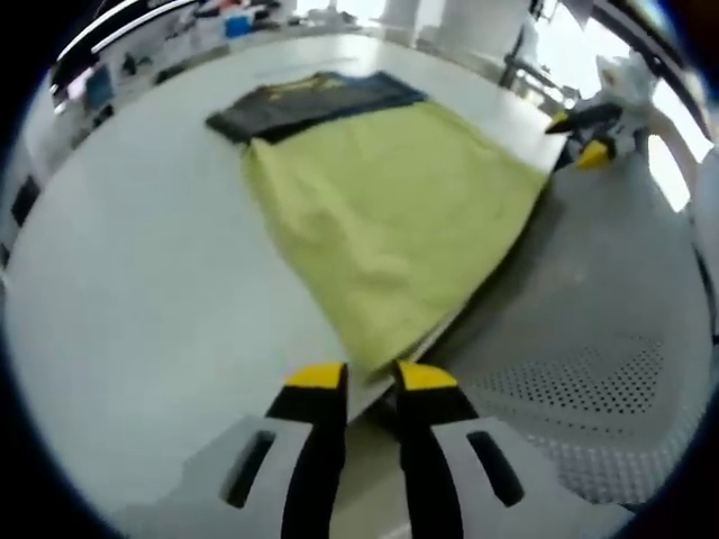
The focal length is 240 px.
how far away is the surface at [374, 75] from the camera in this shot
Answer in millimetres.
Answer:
367 mm
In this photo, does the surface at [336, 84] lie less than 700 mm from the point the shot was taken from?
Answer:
yes
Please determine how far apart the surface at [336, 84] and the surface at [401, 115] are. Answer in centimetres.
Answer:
15.2 cm
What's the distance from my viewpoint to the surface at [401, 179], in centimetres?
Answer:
21.4 cm
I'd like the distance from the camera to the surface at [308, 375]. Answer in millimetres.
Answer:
94 mm
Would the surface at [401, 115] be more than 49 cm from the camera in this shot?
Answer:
no
